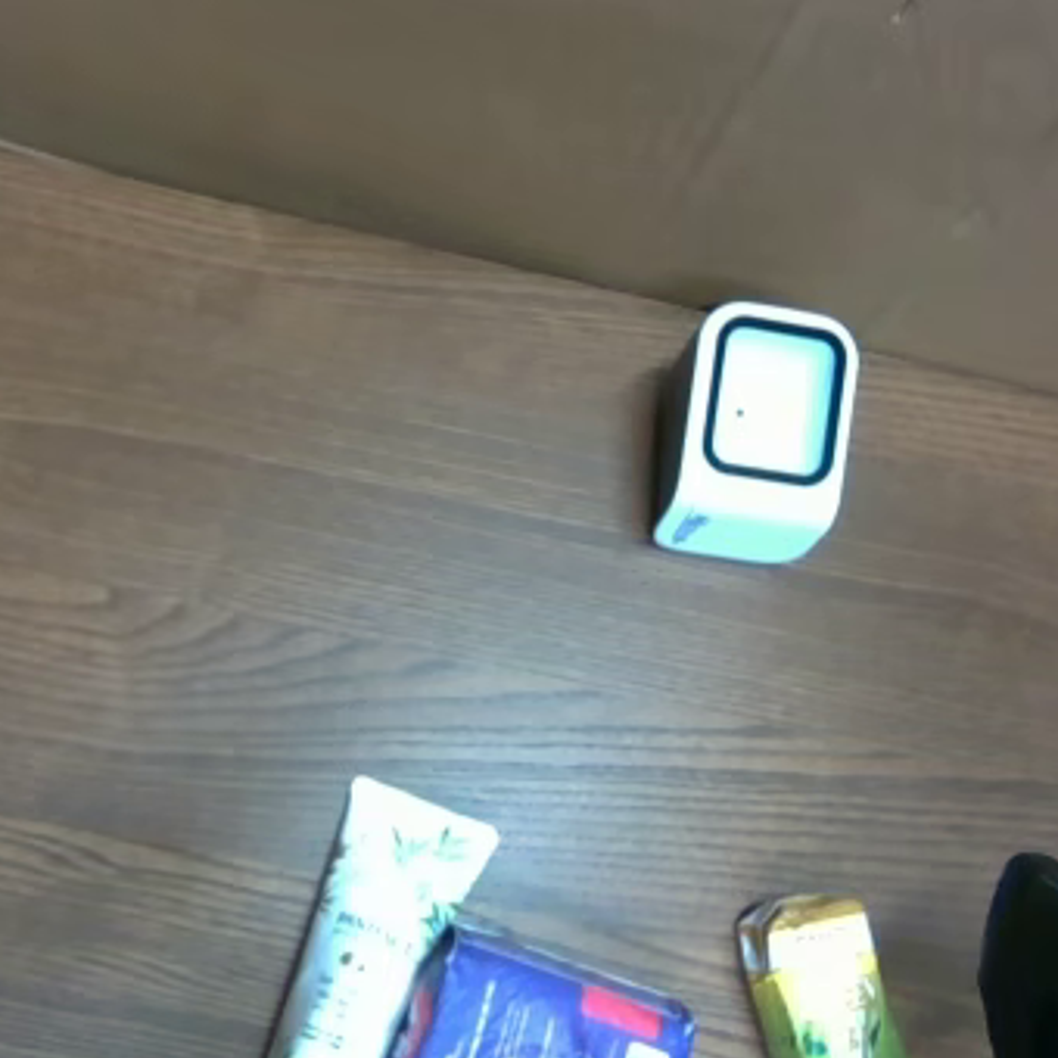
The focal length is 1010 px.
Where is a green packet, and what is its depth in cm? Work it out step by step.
Location: (801, 938)
Opposite edges: (759, 1028), (882, 993)
Size in pixels = sqrt((882 - 759)^2 + (1028 - 993)^2) = 128 px
Actual size ≈ 5.9 cm
Distance from the camera = focal length * actual size / size in pixels = 1010 * 5.9 / 128 = 46.6 cm
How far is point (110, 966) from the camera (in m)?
0.476
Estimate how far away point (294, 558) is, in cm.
55.3
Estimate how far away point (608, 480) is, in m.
0.595
